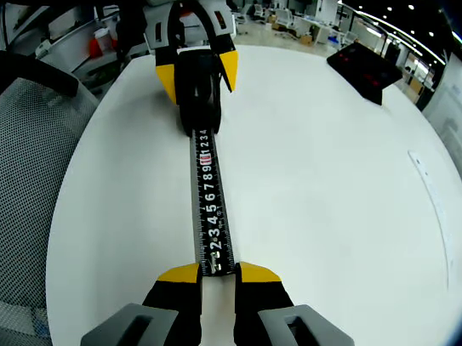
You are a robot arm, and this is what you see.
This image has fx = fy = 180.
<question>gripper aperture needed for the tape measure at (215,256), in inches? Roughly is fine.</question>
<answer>1 in</answer>
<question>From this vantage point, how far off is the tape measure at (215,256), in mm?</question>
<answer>118 mm</answer>
